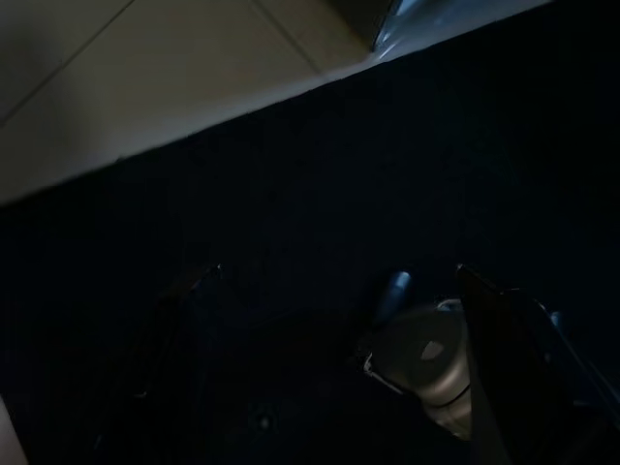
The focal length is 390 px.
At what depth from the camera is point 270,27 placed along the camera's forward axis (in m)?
0.67

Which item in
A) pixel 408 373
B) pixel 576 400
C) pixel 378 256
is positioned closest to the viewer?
pixel 576 400

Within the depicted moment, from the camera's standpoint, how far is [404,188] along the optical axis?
670mm

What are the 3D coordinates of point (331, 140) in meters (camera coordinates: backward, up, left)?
(-0.671, 0.161, -0.035)

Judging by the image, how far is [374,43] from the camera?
2.104ft

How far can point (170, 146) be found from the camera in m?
0.68

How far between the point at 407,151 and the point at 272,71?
0.28m

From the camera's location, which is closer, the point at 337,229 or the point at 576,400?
the point at 576,400

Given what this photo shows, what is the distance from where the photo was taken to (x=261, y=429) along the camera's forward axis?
65.2 centimetres

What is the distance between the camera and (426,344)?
1.040 feet

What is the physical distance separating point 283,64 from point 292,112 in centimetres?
8.8

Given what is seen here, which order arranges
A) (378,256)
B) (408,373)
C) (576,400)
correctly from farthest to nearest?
(378,256), (408,373), (576,400)

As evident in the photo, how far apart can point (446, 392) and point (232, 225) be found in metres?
0.48

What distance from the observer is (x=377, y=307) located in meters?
0.65

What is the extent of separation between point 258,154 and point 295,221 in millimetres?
136

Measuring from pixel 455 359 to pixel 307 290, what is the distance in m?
0.40

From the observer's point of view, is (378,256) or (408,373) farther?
(378,256)

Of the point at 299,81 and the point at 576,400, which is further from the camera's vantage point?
the point at 299,81

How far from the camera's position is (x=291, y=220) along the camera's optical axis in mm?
669

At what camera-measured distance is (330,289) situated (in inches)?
25.99

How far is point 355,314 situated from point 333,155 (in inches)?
10.89

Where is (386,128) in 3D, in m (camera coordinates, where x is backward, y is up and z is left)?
(-0.672, 0.184, -0.130)

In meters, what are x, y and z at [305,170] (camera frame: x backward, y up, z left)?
(-0.672, 0.110, 0.011)
